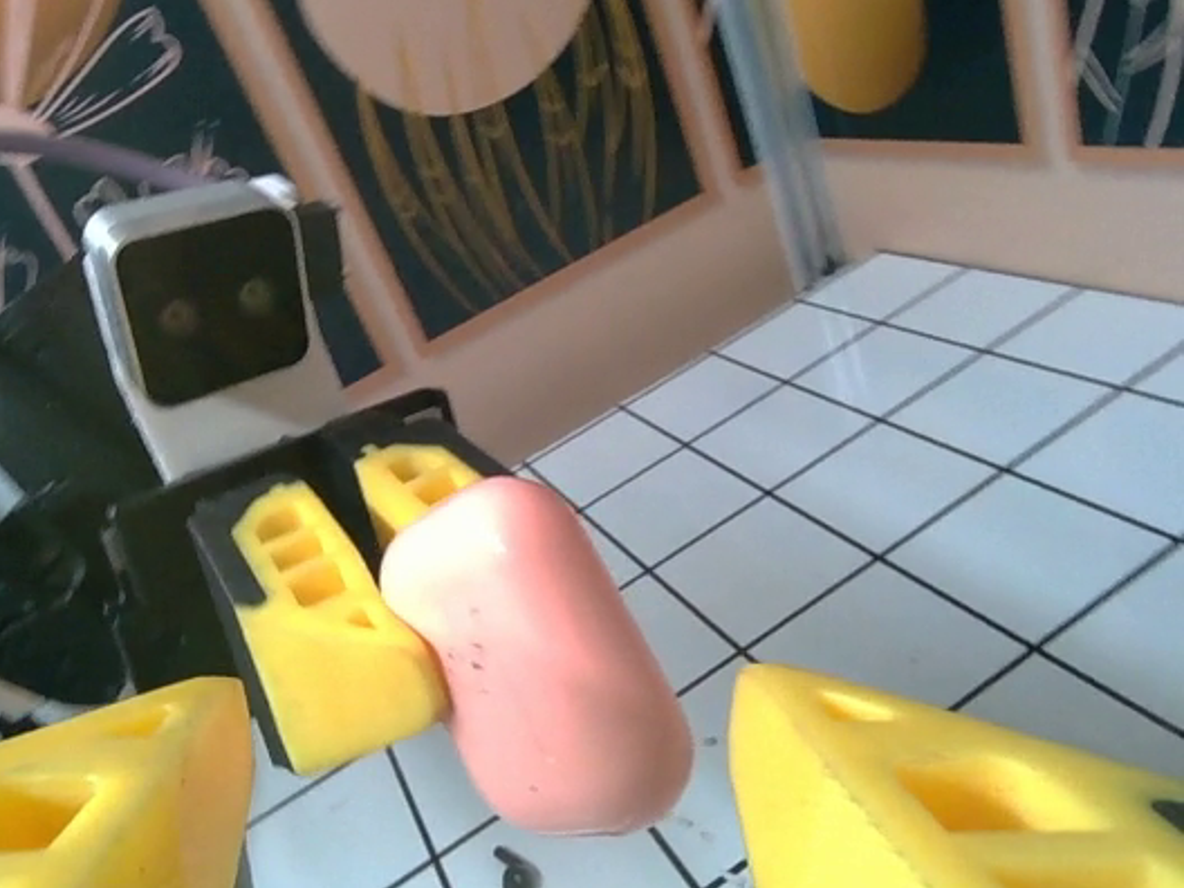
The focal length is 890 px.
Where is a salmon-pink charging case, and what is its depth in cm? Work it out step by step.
Pixel: (568, 727)
Edge pixels: (453, 497), (620, 832)
Size in the image = sqrt((620 - 453)^2 + (832 - 497)^2) = 374 px
Actual size: about 5.8 cm
Distance = focal length * actual size / size in the image = 890 * 5.8 / 374 = 13.8 cm
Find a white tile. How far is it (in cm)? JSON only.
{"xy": [1021, 550], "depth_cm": 47.6}
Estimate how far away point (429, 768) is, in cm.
51.4
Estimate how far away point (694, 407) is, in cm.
73.5
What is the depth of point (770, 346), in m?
0.772
